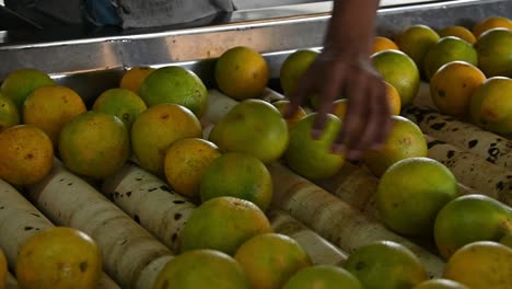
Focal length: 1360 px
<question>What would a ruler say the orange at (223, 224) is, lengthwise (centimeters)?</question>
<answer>7.6 centimeters.</answer>
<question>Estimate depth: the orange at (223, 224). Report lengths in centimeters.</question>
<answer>Its depth is about 120.9 centimeters.</answer>
